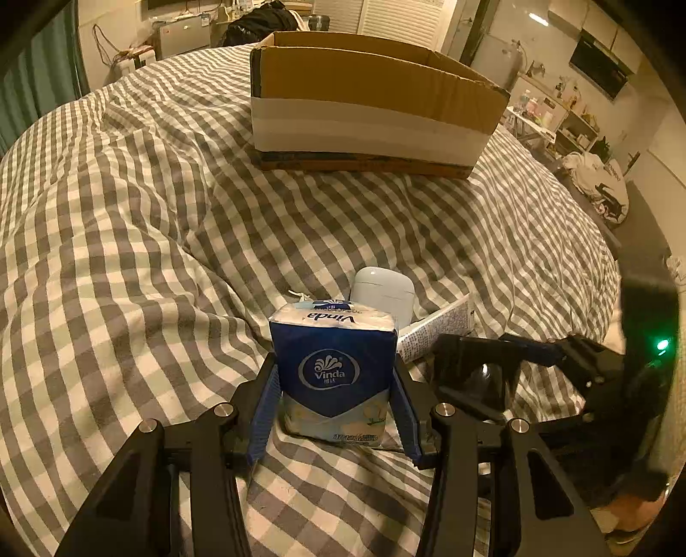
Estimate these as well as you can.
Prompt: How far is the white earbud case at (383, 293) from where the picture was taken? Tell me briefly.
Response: The camera is 18 cm from the white earbud case at (383, 293).

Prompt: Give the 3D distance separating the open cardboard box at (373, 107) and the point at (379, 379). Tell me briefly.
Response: It comes to 18 cm.

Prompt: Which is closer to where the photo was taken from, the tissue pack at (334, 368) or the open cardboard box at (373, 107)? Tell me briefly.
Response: The tissue pack is closest.

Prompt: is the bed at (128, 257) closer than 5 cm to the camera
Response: no

